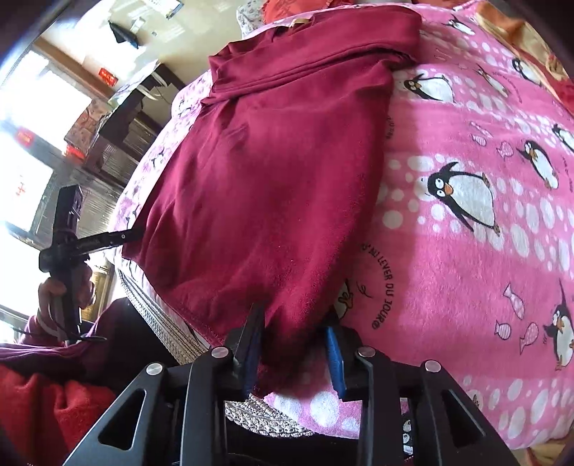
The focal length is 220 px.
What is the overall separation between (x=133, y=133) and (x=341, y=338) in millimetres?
2773

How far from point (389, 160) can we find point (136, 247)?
31.2cm

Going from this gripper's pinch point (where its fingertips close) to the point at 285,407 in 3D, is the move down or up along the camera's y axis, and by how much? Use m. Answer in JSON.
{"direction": "down", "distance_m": 0.054}

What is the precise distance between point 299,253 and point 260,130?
0.523 feet

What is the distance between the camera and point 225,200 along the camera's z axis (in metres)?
0.197

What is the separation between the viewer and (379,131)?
13.8 centimetres

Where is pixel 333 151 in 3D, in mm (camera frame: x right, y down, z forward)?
(33, -76, 150)

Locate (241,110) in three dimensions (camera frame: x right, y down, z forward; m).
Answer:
(-0.068, -0.208, 0.267)

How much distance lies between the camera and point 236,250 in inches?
6.73

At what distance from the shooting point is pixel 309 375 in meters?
0.108

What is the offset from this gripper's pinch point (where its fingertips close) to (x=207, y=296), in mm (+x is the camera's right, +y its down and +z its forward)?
(-63, -4, 30)

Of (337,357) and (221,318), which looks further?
(221,318)

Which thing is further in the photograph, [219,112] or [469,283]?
[219,112]

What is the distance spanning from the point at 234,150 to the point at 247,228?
111 mm

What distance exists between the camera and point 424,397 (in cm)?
5.3

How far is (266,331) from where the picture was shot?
4.52 inches

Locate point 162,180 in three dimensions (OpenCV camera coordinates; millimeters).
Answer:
(-210, -124, 314)

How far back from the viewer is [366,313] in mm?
111

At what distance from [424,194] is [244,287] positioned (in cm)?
13.3

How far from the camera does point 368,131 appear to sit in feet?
0.448

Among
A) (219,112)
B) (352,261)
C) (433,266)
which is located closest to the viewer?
(433,266)

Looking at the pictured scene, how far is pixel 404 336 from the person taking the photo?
9.7cm

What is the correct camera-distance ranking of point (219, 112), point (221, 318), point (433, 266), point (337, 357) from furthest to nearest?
point (219, 112) > point (221, 318) > point (433, 266) > point (337, 357)

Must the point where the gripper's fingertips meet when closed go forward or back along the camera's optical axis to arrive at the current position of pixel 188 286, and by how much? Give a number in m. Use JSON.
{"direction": "forward", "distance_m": 0.049}

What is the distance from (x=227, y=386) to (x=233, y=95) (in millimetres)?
387

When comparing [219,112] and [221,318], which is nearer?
[221,318]

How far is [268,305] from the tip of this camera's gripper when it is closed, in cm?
1.5
